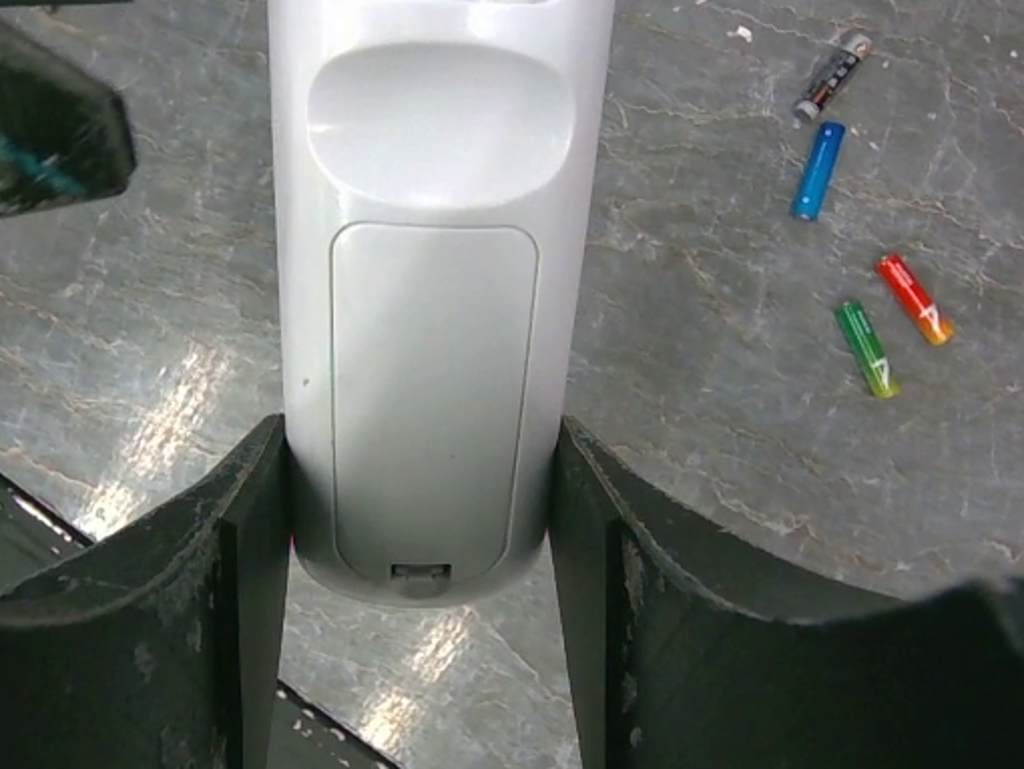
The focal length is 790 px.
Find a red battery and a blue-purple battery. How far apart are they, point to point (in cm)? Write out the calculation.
Red battery: at (920, 306), depth ≈ 32.8 cm
Blue-purple battery: at (830, 135), depth ≈ 33.3 cm
Gap in the image plane ≈ 8.1 cm
Depth gap = 33.3 − 32.8 = 0.5 cm
Straight-line distance = √(gap in the image plane² + depth gap²) = √(8.1² + 0.5²) = 8.1 cm
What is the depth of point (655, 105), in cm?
34.5
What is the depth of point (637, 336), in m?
0.341
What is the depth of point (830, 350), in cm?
33.8
